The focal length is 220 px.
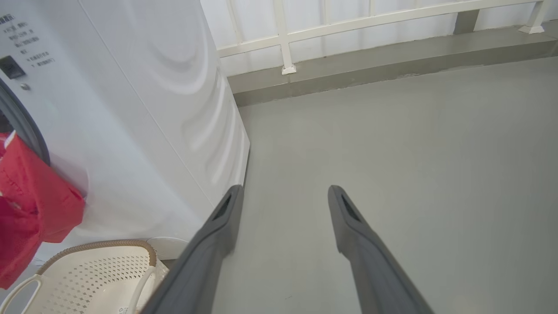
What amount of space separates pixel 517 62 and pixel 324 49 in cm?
79.2

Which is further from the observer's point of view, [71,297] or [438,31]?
[438,31]

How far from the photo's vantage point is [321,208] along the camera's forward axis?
53.4cm

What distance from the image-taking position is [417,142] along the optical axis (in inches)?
24.51

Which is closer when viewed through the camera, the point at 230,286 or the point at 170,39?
the point at 170,39

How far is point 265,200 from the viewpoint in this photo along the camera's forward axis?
59.3 cm

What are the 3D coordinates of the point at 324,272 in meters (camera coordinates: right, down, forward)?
(0.092, 0.231, 0.423)

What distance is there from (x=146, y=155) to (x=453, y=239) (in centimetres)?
56.1

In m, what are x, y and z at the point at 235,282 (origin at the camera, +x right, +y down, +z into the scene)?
(-0.090, 0.267, 0.448)

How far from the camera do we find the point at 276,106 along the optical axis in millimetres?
951

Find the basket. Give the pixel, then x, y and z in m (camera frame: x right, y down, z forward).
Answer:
(87,275), at (-0.433, 0.272, 0.469)

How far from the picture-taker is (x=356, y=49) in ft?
3.57

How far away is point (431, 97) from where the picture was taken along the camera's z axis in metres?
0.76

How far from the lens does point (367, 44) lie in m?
1.07

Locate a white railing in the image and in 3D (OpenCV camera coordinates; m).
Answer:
(348,26), at (0.303, -0.557, 0.913)

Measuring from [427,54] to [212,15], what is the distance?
93.7cm

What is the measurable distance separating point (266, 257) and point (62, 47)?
18.32 inches

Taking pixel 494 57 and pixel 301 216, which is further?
pixel 494 57

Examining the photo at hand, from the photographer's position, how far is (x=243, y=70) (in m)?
1.10
